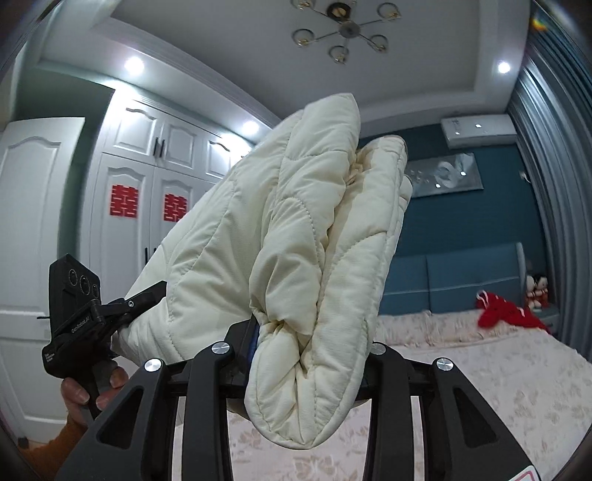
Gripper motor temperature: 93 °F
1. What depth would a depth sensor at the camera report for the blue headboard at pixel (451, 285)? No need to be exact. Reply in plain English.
As far as I can tell, the blue headboard at pixel (451, 285) is 62 inches from the camera.
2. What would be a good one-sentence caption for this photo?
A puffy cream quilted item is held up by grippers in a bedroom.
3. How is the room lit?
By small recessed ceiling lights
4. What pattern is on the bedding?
A floral print
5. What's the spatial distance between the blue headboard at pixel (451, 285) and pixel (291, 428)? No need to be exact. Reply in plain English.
The real-world distance between the blue headboard at pixel (451, 285) and pixel (291, 428) is approximately 79 inches.
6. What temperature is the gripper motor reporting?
93 °F
